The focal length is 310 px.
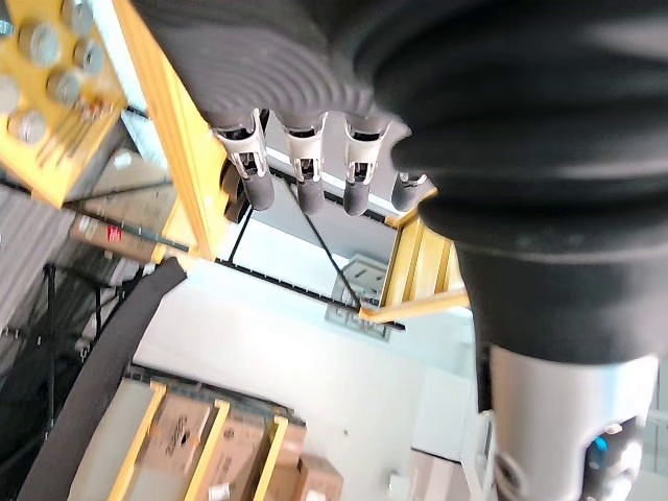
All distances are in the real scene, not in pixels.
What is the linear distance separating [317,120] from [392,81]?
7.3cm

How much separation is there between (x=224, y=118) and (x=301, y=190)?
7.1cm

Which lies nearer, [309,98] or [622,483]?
[622,483]

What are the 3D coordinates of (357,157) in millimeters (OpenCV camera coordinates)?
(7, -47, 143)

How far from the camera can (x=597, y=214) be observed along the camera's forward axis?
0.162ft

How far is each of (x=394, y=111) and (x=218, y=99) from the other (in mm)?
57

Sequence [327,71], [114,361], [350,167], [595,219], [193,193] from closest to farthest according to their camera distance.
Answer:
[595,219], [327,71], [350,167], [193,193], [114,361]

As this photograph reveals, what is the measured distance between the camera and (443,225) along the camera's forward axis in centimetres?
6.7

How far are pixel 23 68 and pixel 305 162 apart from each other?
0.894 metres

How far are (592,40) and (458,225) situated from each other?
33mm

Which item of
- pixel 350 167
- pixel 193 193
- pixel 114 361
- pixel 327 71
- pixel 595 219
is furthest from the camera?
pixel 114 361

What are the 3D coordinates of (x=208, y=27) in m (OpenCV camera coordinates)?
(-0.029, -0.050, 0.068)

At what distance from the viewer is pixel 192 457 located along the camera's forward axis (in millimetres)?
1528

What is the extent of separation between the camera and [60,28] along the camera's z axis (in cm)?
68.2

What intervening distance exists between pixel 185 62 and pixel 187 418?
1.868 metres

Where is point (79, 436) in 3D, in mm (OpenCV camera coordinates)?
(-966, 650, 1144)

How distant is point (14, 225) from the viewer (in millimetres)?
1121

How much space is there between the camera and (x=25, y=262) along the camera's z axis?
1248mm

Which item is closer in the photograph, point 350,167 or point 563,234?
point 563,234

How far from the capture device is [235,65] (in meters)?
0.080

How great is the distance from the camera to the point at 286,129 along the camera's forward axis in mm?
134

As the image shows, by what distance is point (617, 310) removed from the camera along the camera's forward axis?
0.173ft

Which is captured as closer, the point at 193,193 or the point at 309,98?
the point at 309,98
